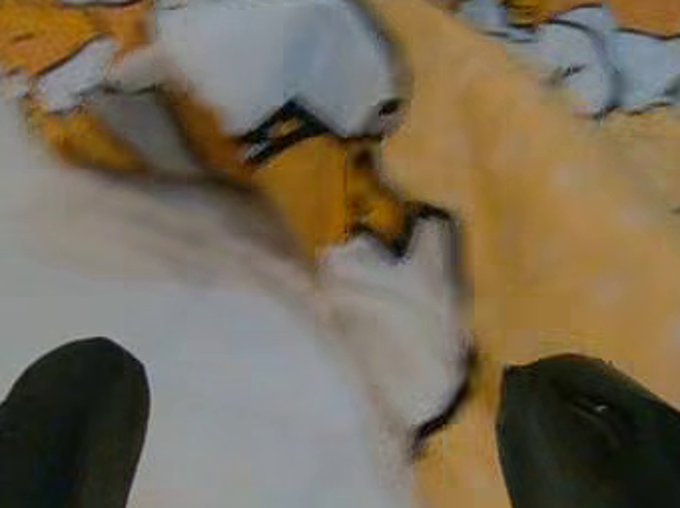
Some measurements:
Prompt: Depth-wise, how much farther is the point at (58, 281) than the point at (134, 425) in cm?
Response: 30.0 centimeters.

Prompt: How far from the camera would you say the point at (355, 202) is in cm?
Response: 35.7 centimeters.

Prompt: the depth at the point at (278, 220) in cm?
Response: 42.7 centimeters.

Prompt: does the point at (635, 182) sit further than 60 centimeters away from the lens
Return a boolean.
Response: False

